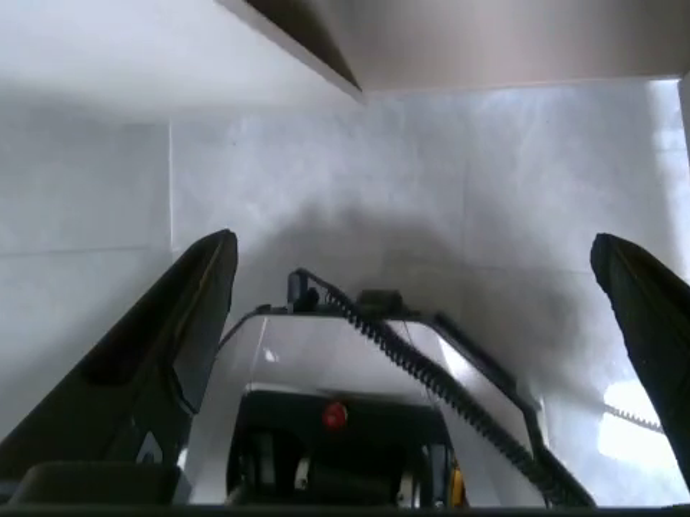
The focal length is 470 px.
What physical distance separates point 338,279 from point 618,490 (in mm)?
545

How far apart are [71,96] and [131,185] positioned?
230 mm

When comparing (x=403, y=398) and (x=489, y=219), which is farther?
(x=489, y=219)

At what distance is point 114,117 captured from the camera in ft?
2.405

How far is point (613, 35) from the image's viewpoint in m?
0.503

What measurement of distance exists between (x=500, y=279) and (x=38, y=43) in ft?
2.030

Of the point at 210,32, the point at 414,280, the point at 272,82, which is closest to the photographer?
the point at 210,32

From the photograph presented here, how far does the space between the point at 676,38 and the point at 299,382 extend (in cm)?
57.6

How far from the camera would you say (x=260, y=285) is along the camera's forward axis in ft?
2.852

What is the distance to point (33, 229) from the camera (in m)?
0.679

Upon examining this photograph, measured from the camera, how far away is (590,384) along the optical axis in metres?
0.668

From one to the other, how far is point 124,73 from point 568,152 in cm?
57.0

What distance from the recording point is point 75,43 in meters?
0.439

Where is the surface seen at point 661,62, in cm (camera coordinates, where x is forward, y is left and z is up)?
(48.8, -34.9, 21.7)

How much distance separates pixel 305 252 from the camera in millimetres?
827

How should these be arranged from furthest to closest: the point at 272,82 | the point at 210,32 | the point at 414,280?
1. the point at 414,280
2. the point at 272,82
3. the point at 210,32

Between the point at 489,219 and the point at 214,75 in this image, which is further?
the point at 489,219

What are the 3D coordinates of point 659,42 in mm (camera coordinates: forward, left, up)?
(486, -345, 238)

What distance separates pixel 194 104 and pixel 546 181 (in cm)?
51.0

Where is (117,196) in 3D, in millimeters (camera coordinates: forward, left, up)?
(807, 374, 104)

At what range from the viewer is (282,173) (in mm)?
824

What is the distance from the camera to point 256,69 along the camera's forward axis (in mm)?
498

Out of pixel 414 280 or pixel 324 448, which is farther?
pixel 414 280
